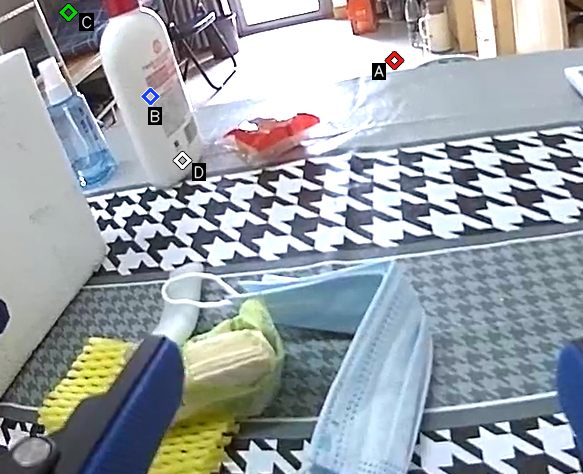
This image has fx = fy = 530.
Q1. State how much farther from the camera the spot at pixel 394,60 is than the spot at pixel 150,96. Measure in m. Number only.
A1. 2.30

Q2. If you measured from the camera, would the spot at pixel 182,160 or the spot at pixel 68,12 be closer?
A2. spot at pixel 182,160

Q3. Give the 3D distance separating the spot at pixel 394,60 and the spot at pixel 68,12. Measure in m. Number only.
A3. 2.34

